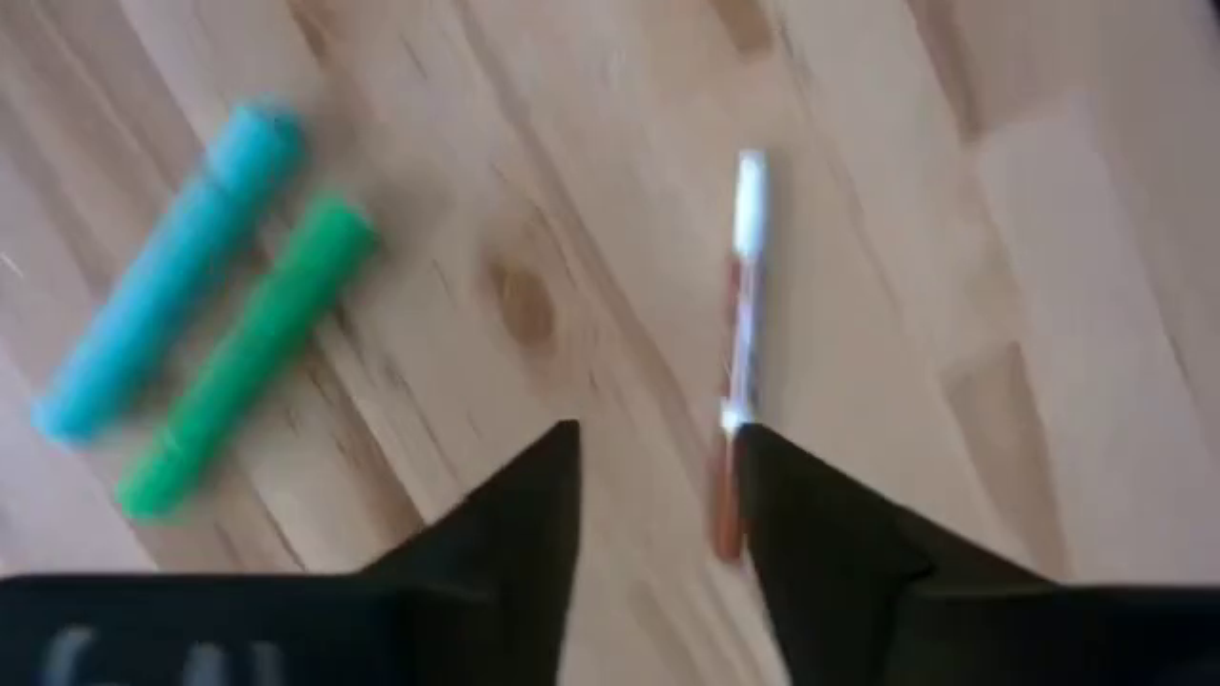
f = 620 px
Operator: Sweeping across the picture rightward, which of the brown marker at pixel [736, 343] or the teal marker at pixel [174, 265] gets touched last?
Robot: the brown marker
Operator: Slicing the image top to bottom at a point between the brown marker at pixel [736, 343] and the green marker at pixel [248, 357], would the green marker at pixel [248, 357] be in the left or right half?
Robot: left
